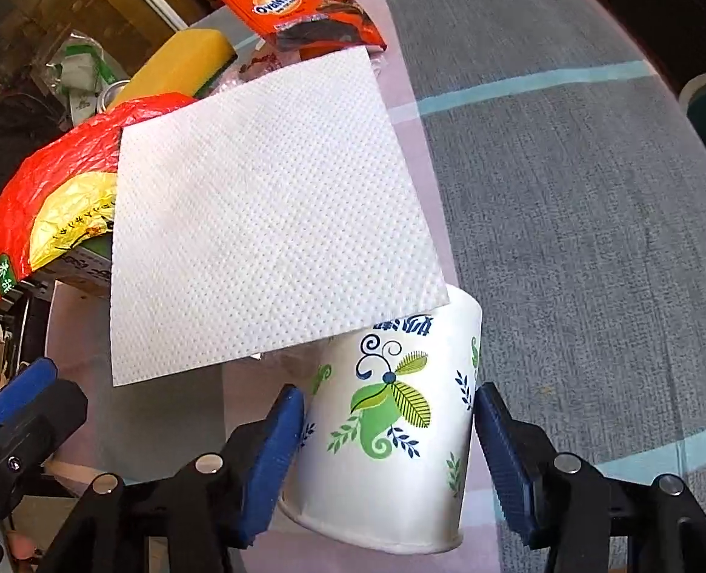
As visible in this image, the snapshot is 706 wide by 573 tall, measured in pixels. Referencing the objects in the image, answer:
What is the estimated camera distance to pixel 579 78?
16.6cm

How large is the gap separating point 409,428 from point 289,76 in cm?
15.8

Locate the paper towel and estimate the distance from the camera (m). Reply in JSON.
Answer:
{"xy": [268, 212], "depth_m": 0.129}

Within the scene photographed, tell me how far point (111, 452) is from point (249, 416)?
14.9 centimetres

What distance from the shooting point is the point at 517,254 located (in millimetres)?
152

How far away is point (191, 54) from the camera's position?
0.194m

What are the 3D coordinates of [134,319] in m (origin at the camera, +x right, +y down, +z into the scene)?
(-0.089, 0.012, 0.131)

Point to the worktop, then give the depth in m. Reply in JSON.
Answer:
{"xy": [576, 212], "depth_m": 0.146}

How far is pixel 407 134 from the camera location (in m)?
0.198

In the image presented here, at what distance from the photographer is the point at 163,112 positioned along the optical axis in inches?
7.11

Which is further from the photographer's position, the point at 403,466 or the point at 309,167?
the point at 309,167

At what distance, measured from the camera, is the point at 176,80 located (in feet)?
0.639

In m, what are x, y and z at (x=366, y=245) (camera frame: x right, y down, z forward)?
(0.004, -0.013, 0.116)

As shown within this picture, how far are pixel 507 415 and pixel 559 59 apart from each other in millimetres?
215

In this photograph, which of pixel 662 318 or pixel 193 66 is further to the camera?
pixel 193 66

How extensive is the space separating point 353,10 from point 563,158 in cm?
15.7

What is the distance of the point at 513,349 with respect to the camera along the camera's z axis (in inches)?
5.55

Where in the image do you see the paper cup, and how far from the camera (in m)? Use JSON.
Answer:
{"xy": [388, 425], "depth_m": 0.093}

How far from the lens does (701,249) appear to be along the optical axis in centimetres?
11.4

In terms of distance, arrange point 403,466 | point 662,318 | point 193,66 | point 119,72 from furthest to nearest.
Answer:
1. point 119,72
2. point 193,66
3. point 662,318
4. point 403,466
